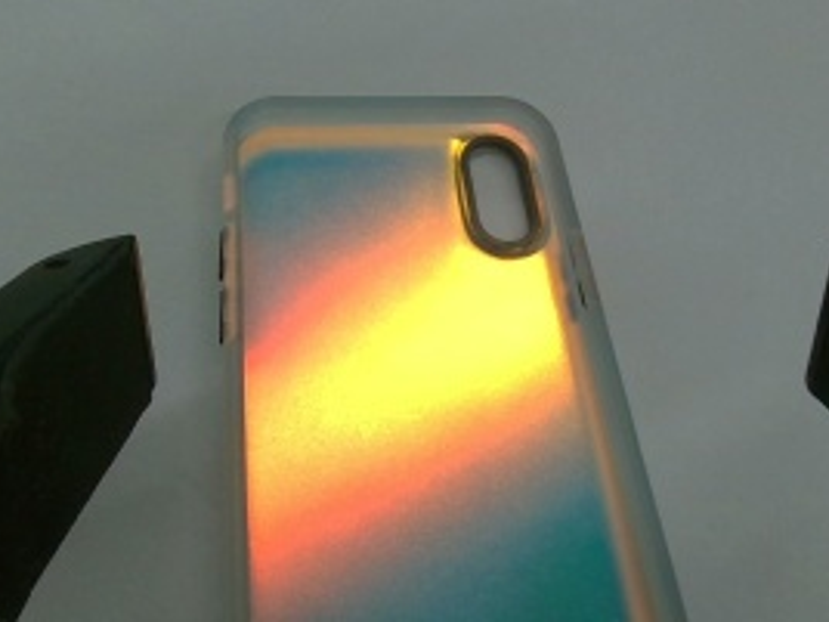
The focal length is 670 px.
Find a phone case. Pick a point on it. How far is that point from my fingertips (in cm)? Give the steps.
Where the fingertips would meet: at (468, 263), depth ≈ 11.2 cm
Phone case: at (446, 490), depth ≈ 12.4 cm
Ahead = object depth - fingertip depth = 12.4 - 11.2 = 1.2 cm
Right of the fingertips ≈ -0.3 cm
Down from the fingertips ≈ 4.2 cm
Distance = √(ahead² + right² + down²) = √(1.2² + (-0.3)² + 4.2²) = 4.4 cm
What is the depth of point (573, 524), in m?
0.12
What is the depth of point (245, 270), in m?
0.14
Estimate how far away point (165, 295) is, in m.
0.13
